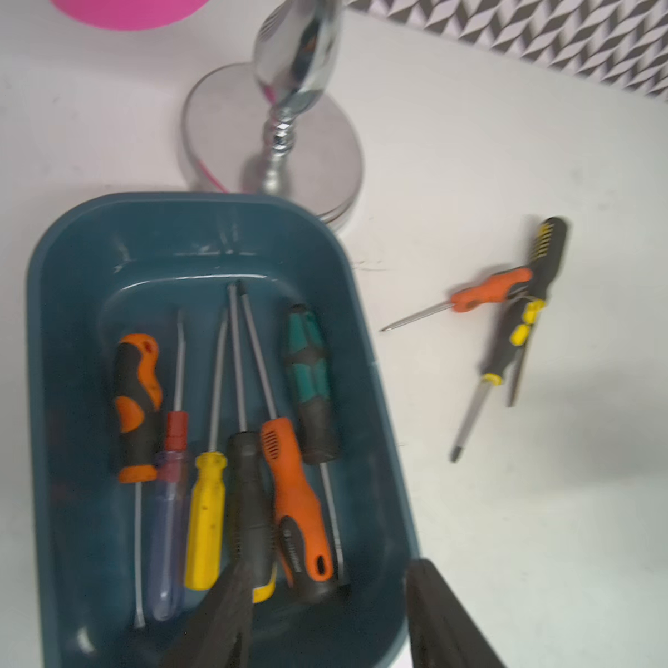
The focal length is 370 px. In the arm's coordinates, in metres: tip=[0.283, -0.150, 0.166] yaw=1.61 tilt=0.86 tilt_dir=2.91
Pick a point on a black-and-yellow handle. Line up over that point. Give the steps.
Black-and-yellow handle: at (251, 503)
Going straight down, the gripper lands at: (240, 531)
Error right in the image ~ 0.005 m
Error up in the image ~ 0.014 m
Image right, in the arm's axes = (cos(yaw), sin(yaw)) = (cos(1.61), sin(1.61)) = (-0.039, 0.999)
Image up, in the arm's axes = (-sin(yaw), cos(yaw)) = (-0.999, -0.039)
Move = error right * image right + error up * image up = 0.005 * (-0.039, 0.999) + 0.014 * (-0.999, -0.039) = (-0.014, 0.004) m
New position = tip + move = (0.283, -0.150) + (-0.014, 0.004) = (0.269, -0.146) m
Length of the move = sqrt((-0.014)**2 + 0.004**2) = 0.015 m
Lined up before moving (within 0.02 m)? 0.015 < 0.02, so yes
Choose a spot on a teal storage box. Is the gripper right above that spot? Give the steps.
Teal storage box: at (40, 347)
Going straight down, the gripper lands at: (240, 531)
Error right in the image ~ -0.099 m
Error up in the image ~ 0.074 m
Image right, in the arm's axes = (cos(yaw), sin(yaw)) = (cos(1.61), sin(1.61)) = (-0.039, 0.999)
Image up, in the arm's axes = (-sin(yaw), cos(yaw)) = (-0.999, -0.039)
Move = error right * image right + error up * image up = -0.099 * (-0.039, 0.999) + 0.074 * (-0.999, -0.039) = (-0.070, -0.102) m
New position = tip + move = (0.283, -0.150) + (-0.070, -0.102) = (0.213, -0.252) m
Length of the move = sqrt((-0.070)**2 + (-0.102)**2) = 0.124 m
Lined up (within 0.02 m)? 0.124 >= 0.02, so no
